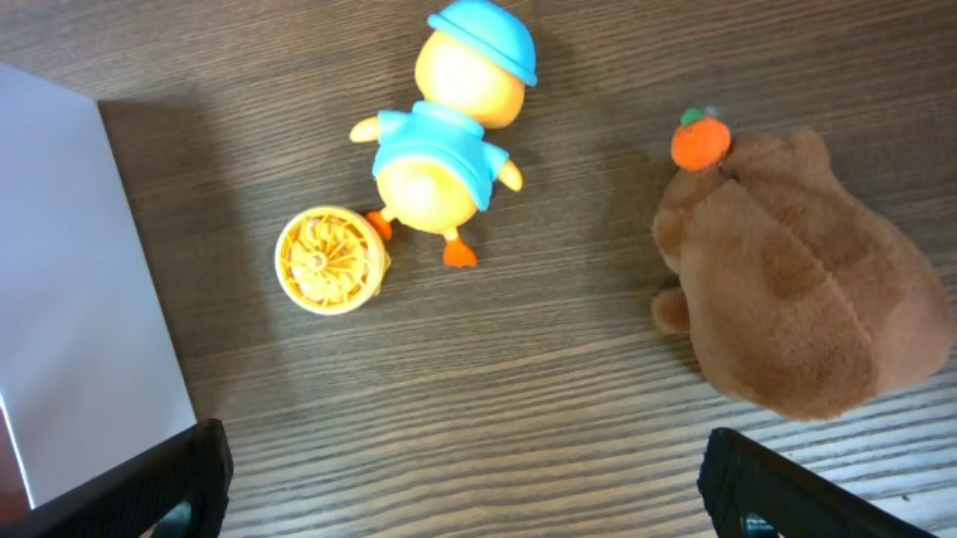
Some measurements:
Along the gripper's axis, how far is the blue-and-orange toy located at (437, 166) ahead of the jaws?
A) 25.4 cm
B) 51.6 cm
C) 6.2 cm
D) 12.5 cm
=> D) 12.5 cm
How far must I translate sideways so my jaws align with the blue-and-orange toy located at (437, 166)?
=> 1.6 cm left
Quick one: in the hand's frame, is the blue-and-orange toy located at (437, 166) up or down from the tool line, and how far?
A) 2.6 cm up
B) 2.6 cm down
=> A) 2.6 cm up
